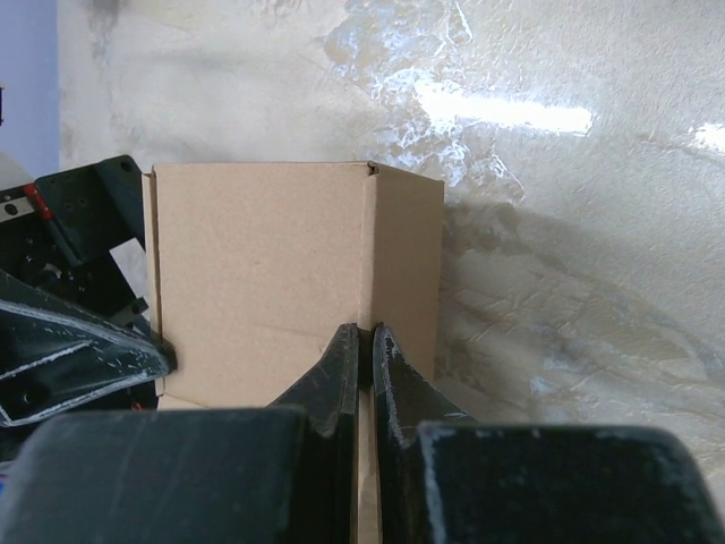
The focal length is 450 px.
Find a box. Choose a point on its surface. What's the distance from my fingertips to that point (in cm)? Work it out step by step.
Where the fingertips would meet: at (367, 332), depth ≈ 14.9 cm
Box: at (270, 255), depth ≈ 15.8 cm
Ahead = object depth - fingertip depth = 15.8 - 14.9 = 0.9 cm
Right of the fingertips ≈ -3.5 cm
Down from the fingertips ≈ -2.6 cm
Total distance = sqrt(ahead^2 + right^2 + down^2) = sqrt(0.9^2 + (-3.5)^2 + (-2.6)^2) = 4.5 cm
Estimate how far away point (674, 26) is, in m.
0.16
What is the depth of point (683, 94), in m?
0.16
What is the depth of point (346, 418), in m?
0.07
